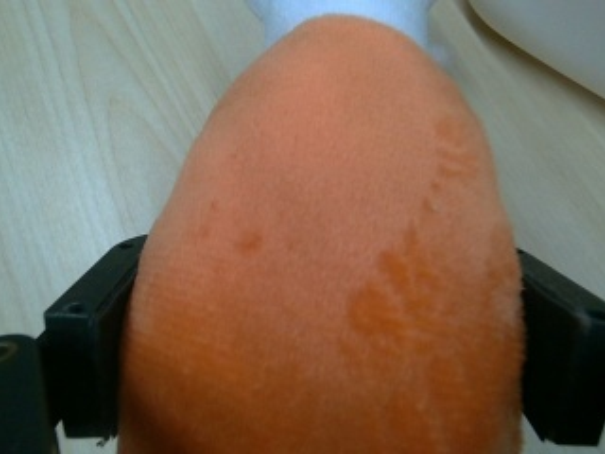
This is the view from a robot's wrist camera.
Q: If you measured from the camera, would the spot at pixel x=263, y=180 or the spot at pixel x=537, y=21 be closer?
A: The spot at pixel x=263, y=180 is closest.
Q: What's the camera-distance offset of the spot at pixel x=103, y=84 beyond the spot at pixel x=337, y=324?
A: Something like 76 mm.
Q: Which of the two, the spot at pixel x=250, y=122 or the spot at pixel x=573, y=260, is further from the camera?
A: The spot at pixel x=573, y=260 is further away.
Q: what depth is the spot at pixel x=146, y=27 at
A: About 139 mm from the camera.
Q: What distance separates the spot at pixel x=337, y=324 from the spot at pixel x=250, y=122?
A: Close to 35 mm.
